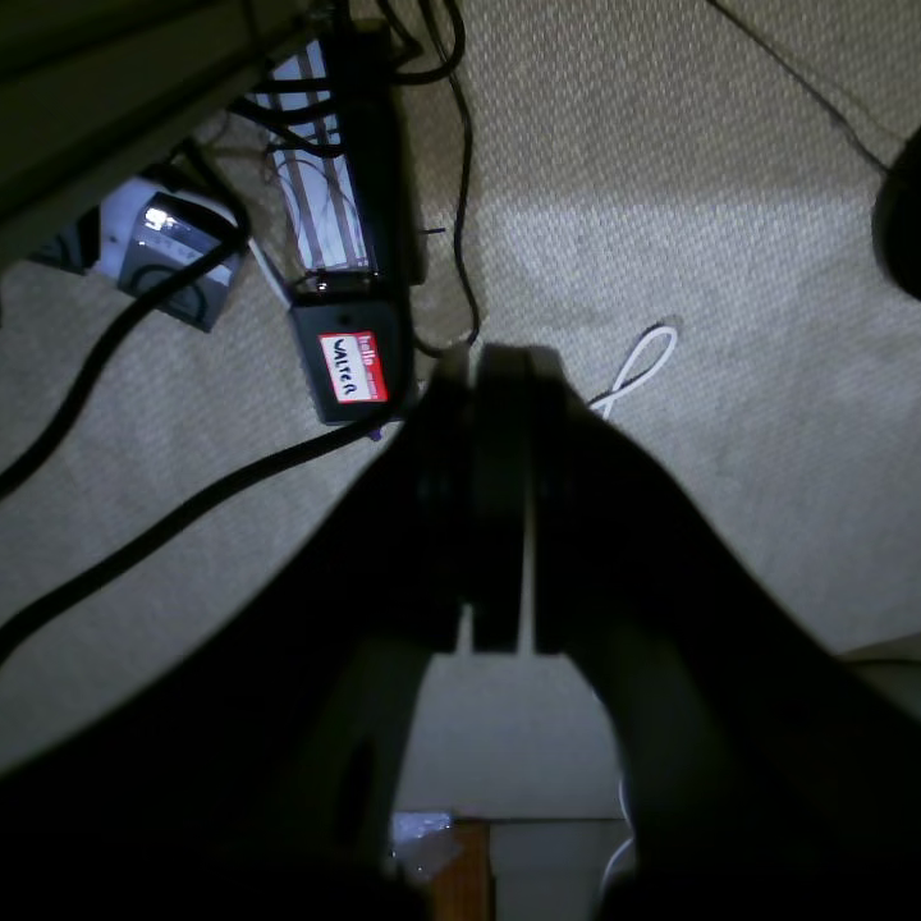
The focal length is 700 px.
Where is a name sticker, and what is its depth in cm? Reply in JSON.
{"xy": [351, 365], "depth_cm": 67.4}
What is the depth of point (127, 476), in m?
0.877
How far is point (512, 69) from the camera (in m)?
0.594
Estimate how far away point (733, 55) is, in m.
0.593
